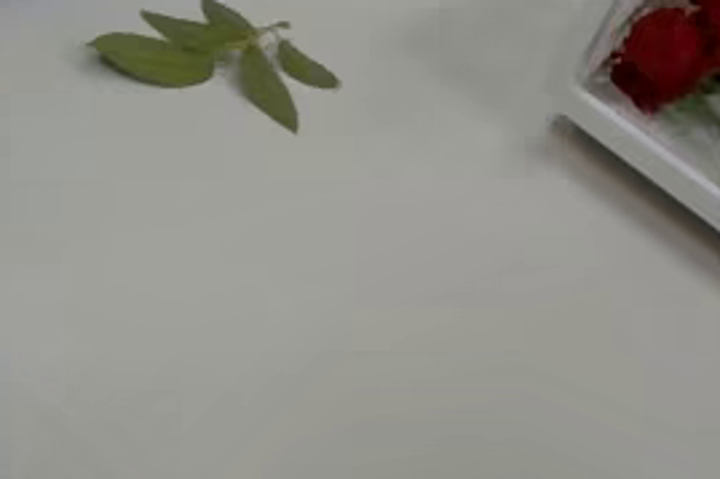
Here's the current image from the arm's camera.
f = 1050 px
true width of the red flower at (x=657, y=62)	3.1 in
